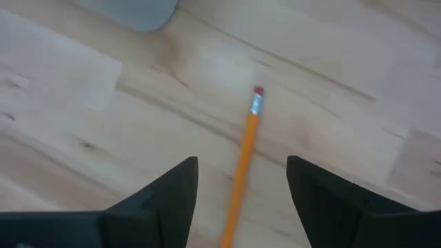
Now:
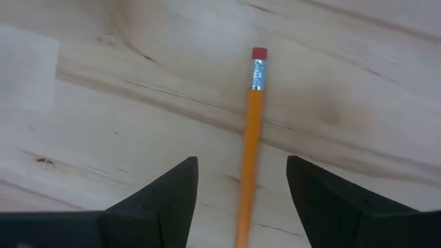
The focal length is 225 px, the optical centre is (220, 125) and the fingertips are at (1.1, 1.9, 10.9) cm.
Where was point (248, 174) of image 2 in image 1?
[240, 175]
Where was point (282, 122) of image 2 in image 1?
[269, 140]
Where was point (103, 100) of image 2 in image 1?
[145, 108]
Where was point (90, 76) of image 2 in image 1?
[140, 90]
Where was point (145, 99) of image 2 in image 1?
[175, 111]
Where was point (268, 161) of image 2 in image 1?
[256, 167]
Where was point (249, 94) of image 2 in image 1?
[249, 116]
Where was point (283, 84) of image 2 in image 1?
[273, 113]
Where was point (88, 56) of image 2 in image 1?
[142, 76]
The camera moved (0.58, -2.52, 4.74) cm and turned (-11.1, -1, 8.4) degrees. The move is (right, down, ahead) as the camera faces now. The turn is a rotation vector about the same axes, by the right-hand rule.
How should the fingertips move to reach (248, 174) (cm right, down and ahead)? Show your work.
Same point in image 1: (240, 175)
Lens distortion: small
With the camera's turn undone = (240, 175) rotated by (11.1, 1, -8.4) degrees = (247, 127)
Disparity in y = 127 − 174 = -47 px
Pixels from centre = 127 − 125 = 2 px
Depth = (focal length × move down − pixels from centre × move ahead) ÷ disparity = (225 × (-2.52) − 2 × 4.74) ÷ (-47) = (-567 − 9.48) ÷ (-47) = -576.48 ÷ (-47) = 12.3 cm
Right of the camera = (x − centre x) × depth ÷ focal length = (248 − 220) × 12.3 ÷ 225 = 1.5 cm
Down from the camera = (y − centre y) × depth ÷ focal length = (174 − 125) × 12.3 ÷ 225 = 2.7 cm
From the fingertips = (right, down, depth) − fingertips = (1.5, 2.7, 12.3) − (1.1, 1.9, 10.9) = (0.4, 0.8, 1.4) cm
Would the fingertips close on that exact spot? maybe
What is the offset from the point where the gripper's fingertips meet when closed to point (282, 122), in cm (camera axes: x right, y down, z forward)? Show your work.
Same point in image 1: (269, 140)
Lens distortion: small
With the camera's turn undone = (269, 140) rotated by (11.1, 1, -8.4) degrees = (272, 89)
Disparity in y = 89 − 122 = -33 px
Pixels from centre = 89 − 125 = -36 px
Depth = (focal length × move down − pixels from centre × move ahead) ÷ disparity = (225 × (-2.52) − (-36) × 4.74) ÷ (-33) = (-567 − (-170.64)) ÷ (-33) = -396.36 ÷ (-33) = 12.0 cm
Right of the camera = (x − centre x) × depth ÷ focal length = (282 − 220) × 12.0 ÷ 225 = 3.3 cm
Down from the camera = (y − centre y) × depth ÷ focal length = (122 − 125) × 12.0 ÷ 225 = -0.2 cm
From the fingertips = (right, down, depth) − fingertips = (3.3, -0.2, 12.0) − (1.1, 1.9, 10.9) = (2.2, -2.1, 1.1) cm
Would the fingertips close on that exact spot? no
